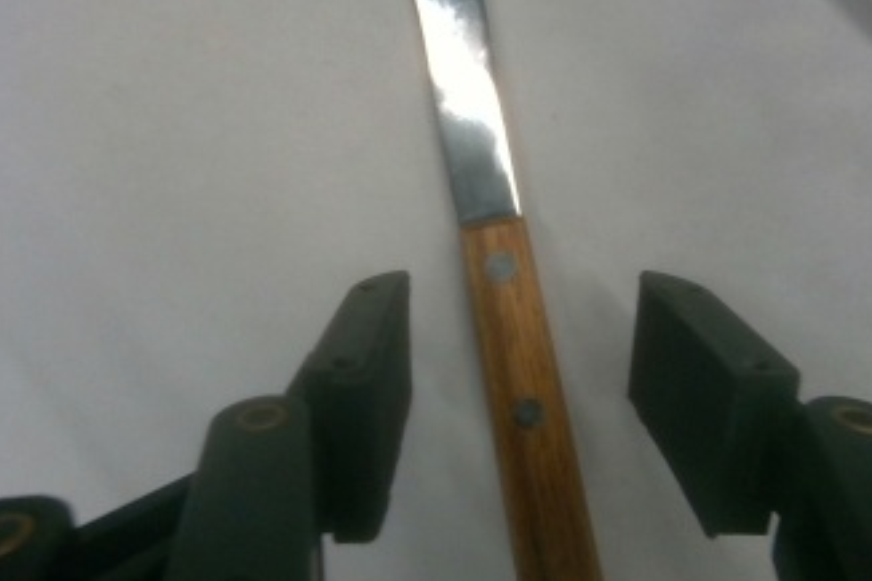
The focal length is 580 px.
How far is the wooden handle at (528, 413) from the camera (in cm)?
11.1
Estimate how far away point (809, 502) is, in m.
0.062
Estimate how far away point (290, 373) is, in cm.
12.2
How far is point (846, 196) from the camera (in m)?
0.119
